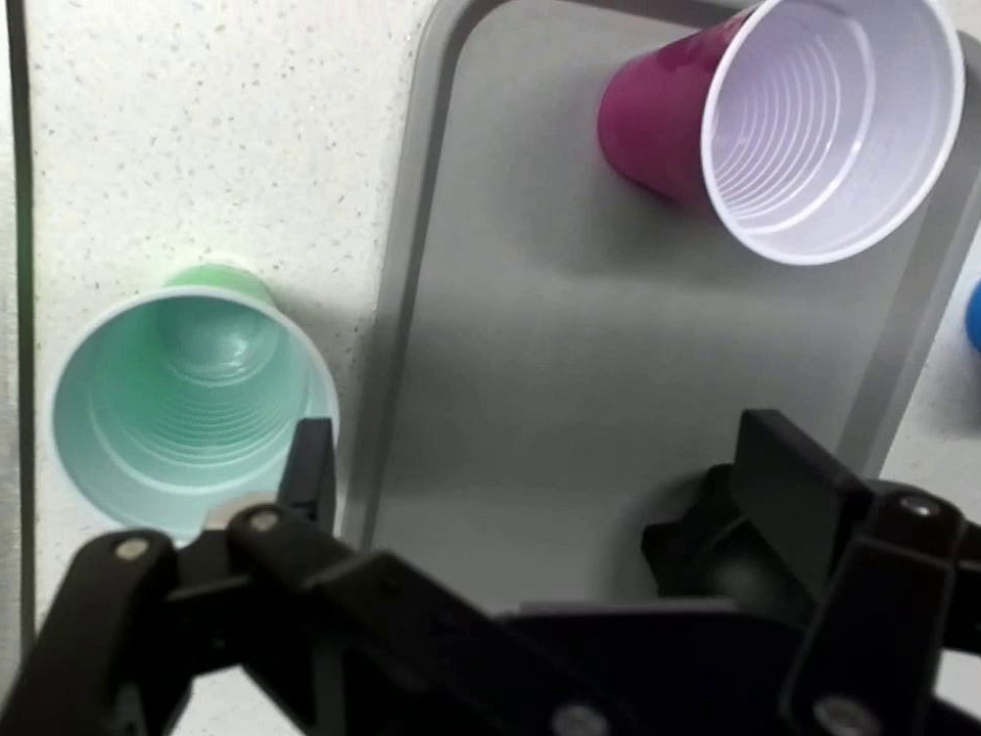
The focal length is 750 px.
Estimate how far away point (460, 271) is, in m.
0.359
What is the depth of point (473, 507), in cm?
40.6
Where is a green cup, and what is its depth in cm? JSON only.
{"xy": [195, 376], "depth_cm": 35.4}
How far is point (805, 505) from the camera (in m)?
0.135
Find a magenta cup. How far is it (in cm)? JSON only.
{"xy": [781, 121], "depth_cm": 31.3}
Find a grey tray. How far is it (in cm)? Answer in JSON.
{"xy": [590, 328], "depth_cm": 38.2}
